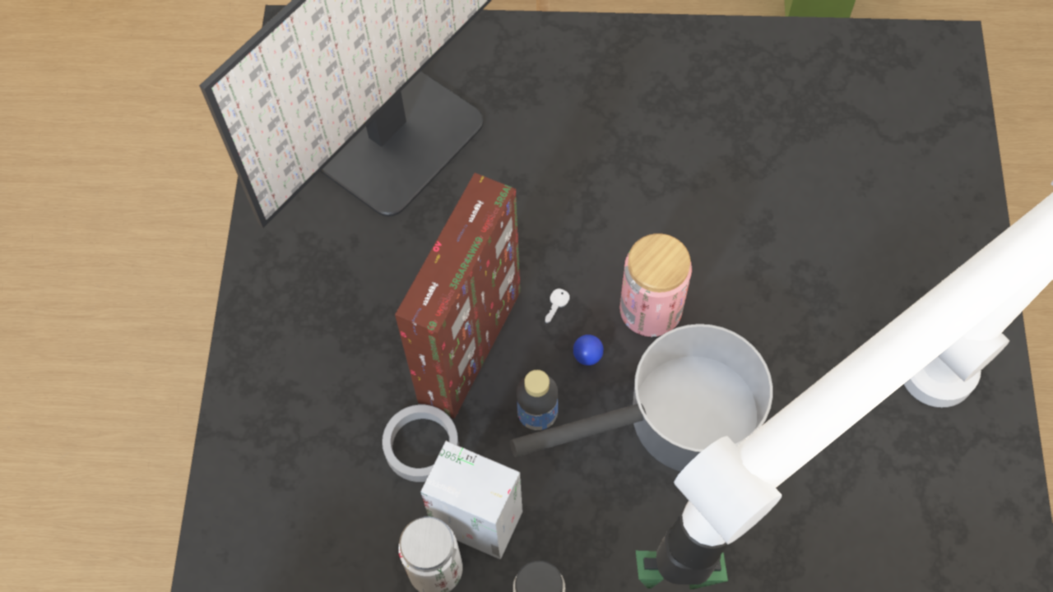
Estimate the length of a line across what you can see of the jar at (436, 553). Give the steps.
True span ≈ 6.4 cm
Opposite edges: (402, 562), (457, 548)
Apparent span = √((457 − 402)² + (562 − 548)²) = 57 px
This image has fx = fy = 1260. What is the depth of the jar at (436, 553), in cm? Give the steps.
Depth = focal length × true span / apparent span = 1260 × 6.4 / 57 = 141.5 cm
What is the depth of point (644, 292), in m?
1.581
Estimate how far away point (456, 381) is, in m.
1.573
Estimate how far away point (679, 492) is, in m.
1.602
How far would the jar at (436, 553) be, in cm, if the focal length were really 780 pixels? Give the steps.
Depth = focal length × true span / apparent span = 780 × 6.4 / 57 = 87.6 cm
